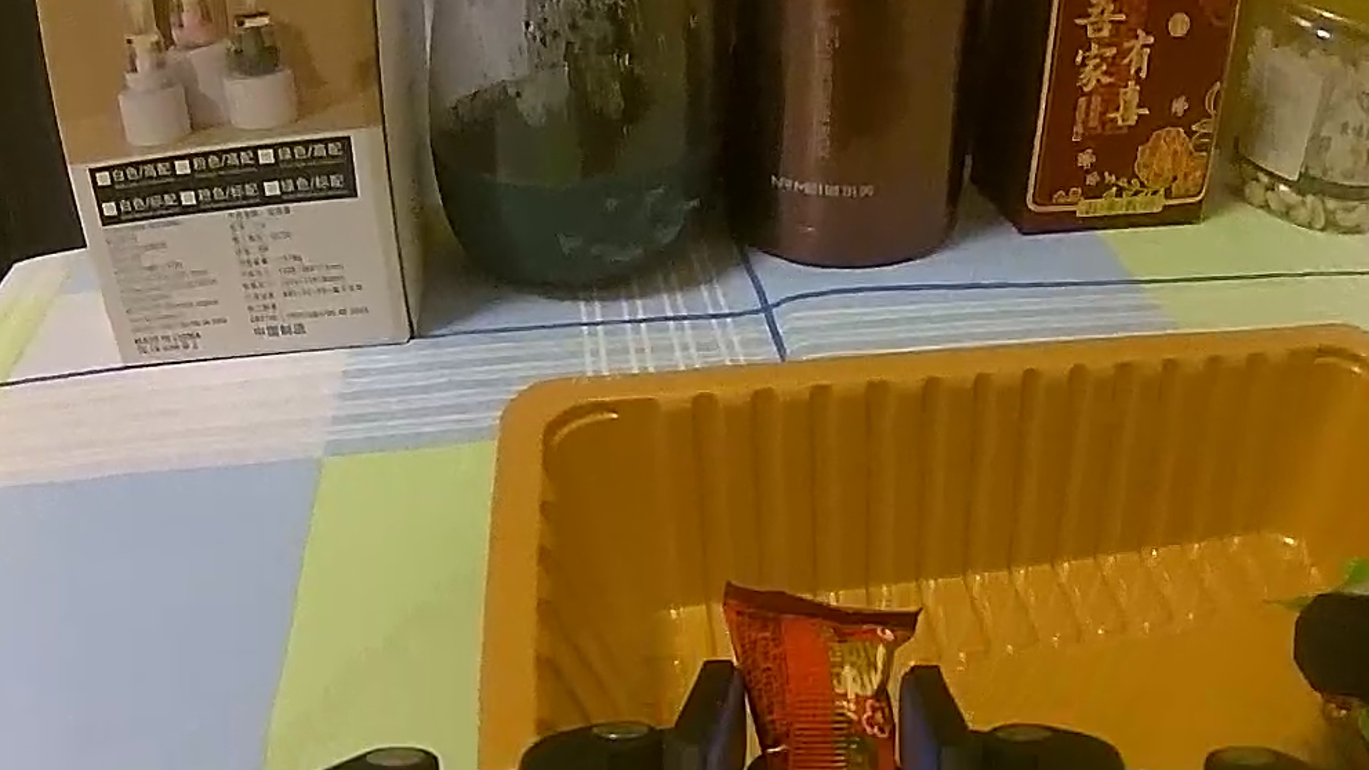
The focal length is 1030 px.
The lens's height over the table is 21.9 cm.
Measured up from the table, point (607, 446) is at 4.8 cm.
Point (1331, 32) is 11.1 cm above the table.
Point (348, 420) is 0.0 cm above the table.
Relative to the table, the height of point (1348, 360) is 6.2 cm.
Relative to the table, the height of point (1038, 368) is 6.1 cm.
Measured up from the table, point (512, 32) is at 11.2 cm.
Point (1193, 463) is 2.8 cm above the table.
